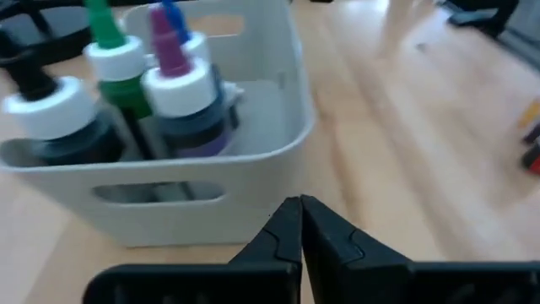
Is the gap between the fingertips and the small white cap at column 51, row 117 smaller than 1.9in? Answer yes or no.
no
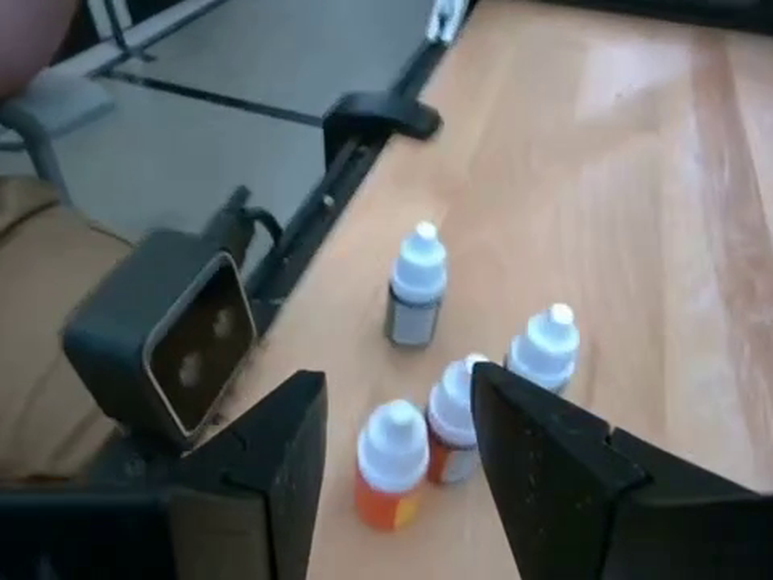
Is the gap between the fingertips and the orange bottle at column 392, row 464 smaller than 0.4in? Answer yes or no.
no
